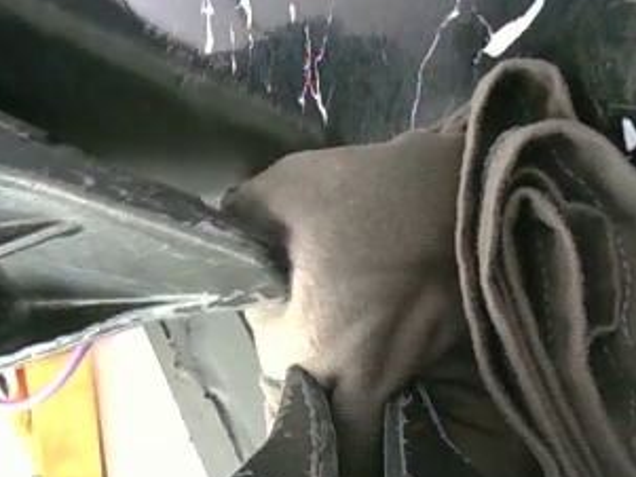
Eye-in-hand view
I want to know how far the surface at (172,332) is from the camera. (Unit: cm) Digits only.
39.0

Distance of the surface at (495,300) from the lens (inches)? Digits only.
4.7

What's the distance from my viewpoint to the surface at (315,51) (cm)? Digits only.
21.5

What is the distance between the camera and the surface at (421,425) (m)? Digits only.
0.110

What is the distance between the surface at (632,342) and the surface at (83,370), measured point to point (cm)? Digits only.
58.5

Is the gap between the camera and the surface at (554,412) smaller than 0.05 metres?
No

